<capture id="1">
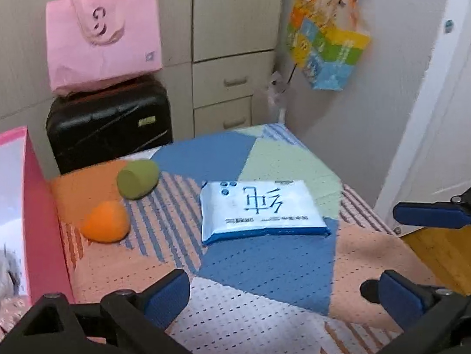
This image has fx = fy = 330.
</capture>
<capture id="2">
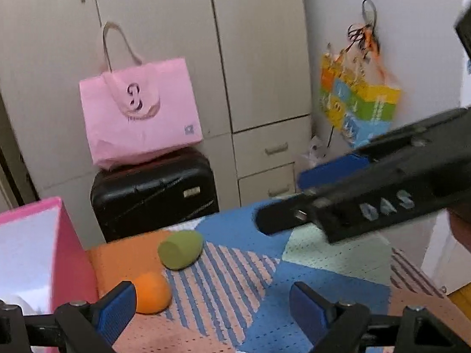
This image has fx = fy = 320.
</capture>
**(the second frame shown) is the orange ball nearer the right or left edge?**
left

